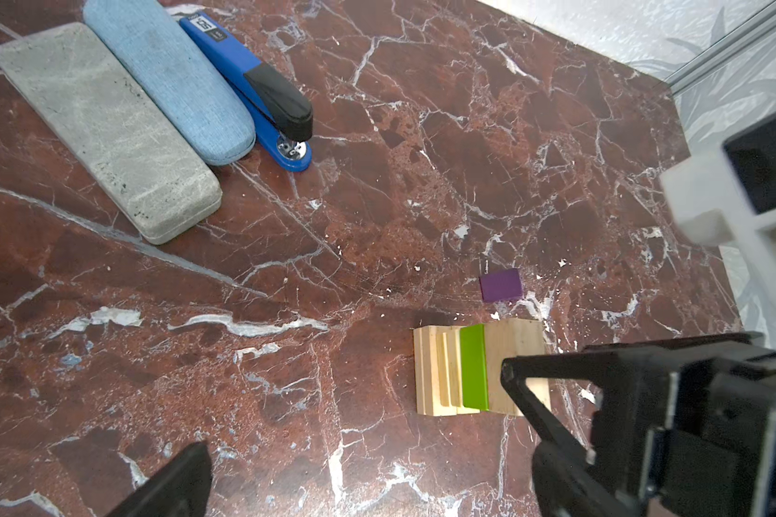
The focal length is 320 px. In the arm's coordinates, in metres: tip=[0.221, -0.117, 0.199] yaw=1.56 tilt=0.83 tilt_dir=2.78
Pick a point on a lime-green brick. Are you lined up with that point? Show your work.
Lime-green brick: at (474, 367)
Going straight down, the gripper lands at: (289, 414)
Error right in the image ~ 0.131 m
Error up in the image ~ 0.034 m
Image right, in the arm's axes = (cos(yaw), sin(yaw)) = (cos(1.56), sin(1.56)) = (0.011, 1.000)
Image up, in the arm's axes = (-sin(yaw), cos(yaw)) = (-1.000, 0.011)
Move = error right * image right + error up * image up = 0.131 * (0.011, 1.000) + 0.034 * (-1.000, 0.011) = (-0.033, 0.131) m
Goal = tip + move = (0.221, -0.117) + (-0.033, 0.131) = (0.188, 0.014) m
Length of the move = sqrt((-0.033)**2 + 0.131**2) = 0.135 m
Lined up (within 0.02 m)? 0.135 >= 0.02, so no
